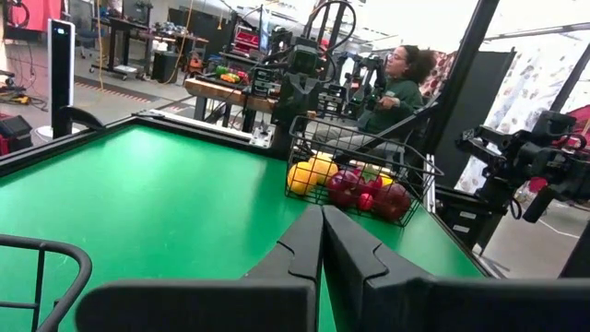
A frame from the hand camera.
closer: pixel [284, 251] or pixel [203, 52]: Pixel [284, 251]
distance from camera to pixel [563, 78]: 7 feet
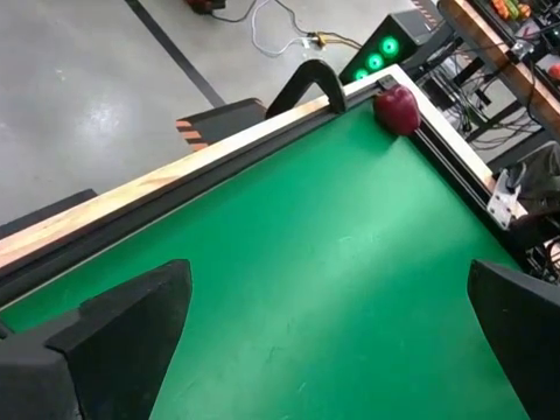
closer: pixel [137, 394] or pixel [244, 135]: Pixel [137, 394]
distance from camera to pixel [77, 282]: 1 foot
